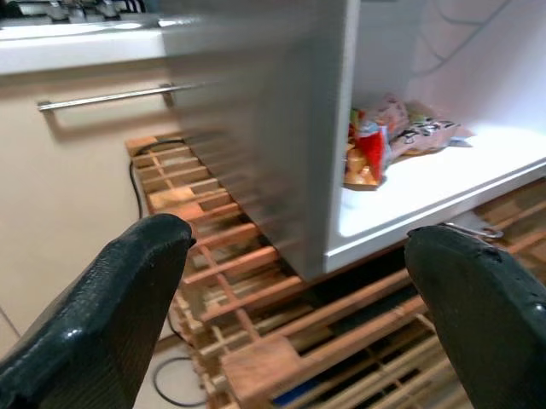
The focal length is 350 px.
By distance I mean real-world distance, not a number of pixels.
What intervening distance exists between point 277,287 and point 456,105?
39.2 centimetres

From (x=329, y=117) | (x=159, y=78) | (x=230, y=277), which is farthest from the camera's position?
(x=159, y=78)

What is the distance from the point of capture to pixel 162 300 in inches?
3.29

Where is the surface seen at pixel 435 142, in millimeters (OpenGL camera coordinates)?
(220, 79, -469)

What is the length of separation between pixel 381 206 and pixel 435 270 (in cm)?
27.6

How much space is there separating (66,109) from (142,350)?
0.57m

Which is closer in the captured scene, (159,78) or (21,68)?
(21,68)

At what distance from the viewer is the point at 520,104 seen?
1.437 feet

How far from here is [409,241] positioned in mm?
101

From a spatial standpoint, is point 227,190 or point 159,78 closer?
point 227,190

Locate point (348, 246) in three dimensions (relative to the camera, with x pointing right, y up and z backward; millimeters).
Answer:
(68, -43, -315)

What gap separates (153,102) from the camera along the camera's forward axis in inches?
23.17

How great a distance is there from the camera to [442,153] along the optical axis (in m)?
0.46

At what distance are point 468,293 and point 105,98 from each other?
0.59m

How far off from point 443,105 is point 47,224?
0.69m

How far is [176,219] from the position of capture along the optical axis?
0.09m

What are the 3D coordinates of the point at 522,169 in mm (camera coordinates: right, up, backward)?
(301, 38, -417)

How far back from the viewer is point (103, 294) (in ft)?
0.20

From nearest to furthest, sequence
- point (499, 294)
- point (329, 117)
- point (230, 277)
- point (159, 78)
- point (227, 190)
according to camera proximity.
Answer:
point (499, 294) → point (329, 117) → point (230, 277) → point (227, 190) → point (159, 78)

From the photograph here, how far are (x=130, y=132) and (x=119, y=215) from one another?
164mm

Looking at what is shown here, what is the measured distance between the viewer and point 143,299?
71 millimetres

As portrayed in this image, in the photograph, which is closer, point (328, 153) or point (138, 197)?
point (328, 153)

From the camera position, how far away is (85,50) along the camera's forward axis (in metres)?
0.51
